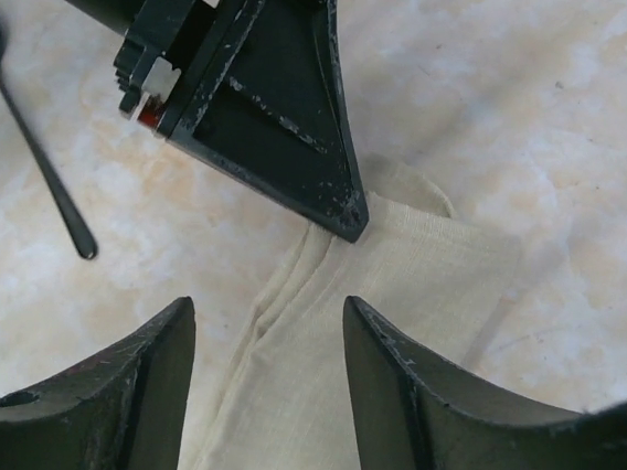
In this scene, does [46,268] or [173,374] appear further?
[46,268]

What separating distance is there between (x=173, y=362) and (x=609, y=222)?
0.685 feet

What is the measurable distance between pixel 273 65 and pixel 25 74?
0.223 metres

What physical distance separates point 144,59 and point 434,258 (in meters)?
0.152

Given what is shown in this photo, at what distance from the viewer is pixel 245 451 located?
0.715 feet

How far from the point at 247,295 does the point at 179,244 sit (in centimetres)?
4.7

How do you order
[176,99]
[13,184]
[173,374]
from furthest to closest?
[13,184] → [176,99] → [173,374]

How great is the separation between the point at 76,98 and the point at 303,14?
189mm

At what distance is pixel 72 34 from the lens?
11.67 inches

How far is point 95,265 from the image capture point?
9.92 inches

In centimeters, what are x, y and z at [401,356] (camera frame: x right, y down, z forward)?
(1.8, 2.5, 9.9)

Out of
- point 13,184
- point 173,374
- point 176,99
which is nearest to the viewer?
point 173,374

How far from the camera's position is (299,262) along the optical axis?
235 millimetres

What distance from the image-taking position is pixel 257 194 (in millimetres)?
252

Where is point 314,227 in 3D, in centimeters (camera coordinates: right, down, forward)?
(0.0, -0.3, 23.8)

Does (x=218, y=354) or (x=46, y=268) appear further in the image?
(x=46, y=268)

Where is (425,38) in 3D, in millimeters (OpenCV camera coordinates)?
(61, -107, 266)

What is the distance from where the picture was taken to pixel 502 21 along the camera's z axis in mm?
263

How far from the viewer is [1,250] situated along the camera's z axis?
26.1 centimetres

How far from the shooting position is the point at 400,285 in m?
0.223

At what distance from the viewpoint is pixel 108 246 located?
0.833ft

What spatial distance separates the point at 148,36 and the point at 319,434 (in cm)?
17.7

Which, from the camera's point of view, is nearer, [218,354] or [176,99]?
[176,99]
